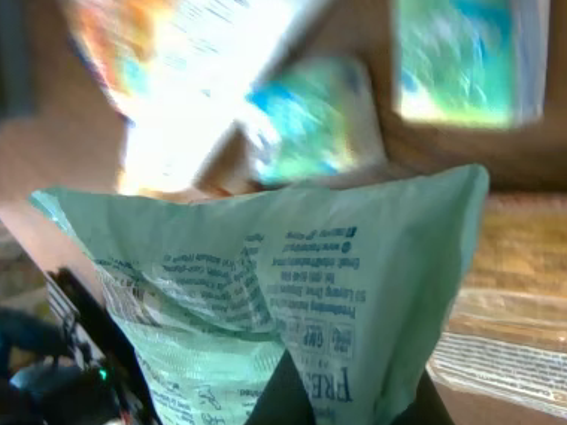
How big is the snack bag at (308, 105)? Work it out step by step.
Real span ≈ 5.5 cm
Endpoints: (300, 63), (321, 175)
Span in the image = sqrt((321 - 300)^2 + (175 - 63)^2) = 114 px
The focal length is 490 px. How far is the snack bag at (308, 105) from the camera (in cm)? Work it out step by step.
Depth = focal length * real span / span in the image = 490 * 5.5 / 114 = 23.6 cm
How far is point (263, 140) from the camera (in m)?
0.26
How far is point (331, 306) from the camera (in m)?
0.07
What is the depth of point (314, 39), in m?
0.26
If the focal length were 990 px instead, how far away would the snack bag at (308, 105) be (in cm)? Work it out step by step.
Depth = focal length * real span / span in the image = 990 * 5.5 / 114 = 47.8 cm
